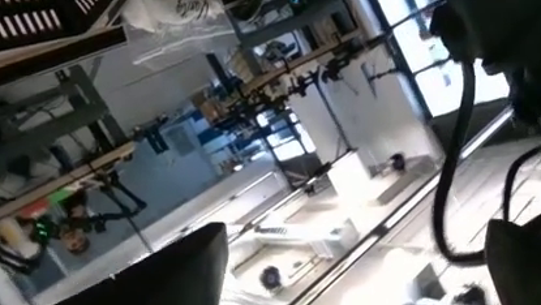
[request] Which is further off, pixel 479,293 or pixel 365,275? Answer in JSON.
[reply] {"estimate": "pixel 365,275"}
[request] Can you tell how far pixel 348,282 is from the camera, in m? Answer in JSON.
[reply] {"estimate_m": 3.31}
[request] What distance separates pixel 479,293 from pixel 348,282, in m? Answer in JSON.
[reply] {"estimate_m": 0.99}
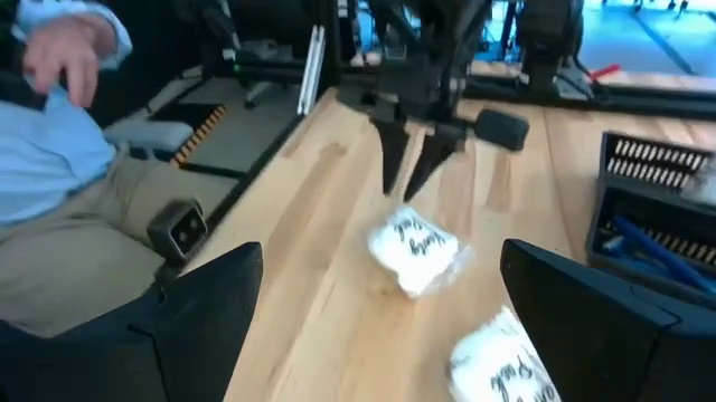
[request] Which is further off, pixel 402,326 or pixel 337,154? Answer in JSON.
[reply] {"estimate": "pixel 337,154"}
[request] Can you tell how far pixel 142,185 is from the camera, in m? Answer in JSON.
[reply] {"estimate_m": 0.78}
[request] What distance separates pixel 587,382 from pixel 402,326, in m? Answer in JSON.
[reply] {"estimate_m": 0.25}
